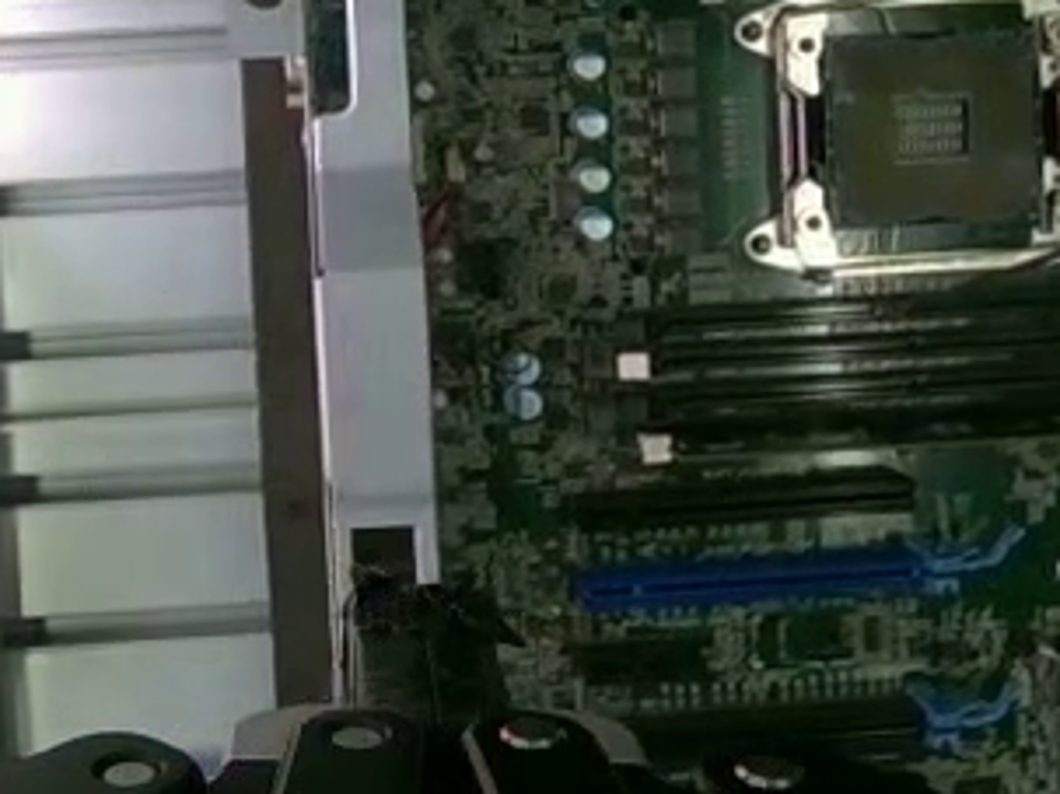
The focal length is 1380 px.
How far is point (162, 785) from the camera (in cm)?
9.8
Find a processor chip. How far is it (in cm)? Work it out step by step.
Pixel: (935, 113)
Edges: (827, 127), (1037, 127)
Apparent size = 1037 - 827 = 210 px
Real size: about 5.6 cm
Depth = focal length * real size / apparent size = 1380 * 5.6 / 210 = 36.8 cm
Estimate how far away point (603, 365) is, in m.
0.358
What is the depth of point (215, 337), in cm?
37.9
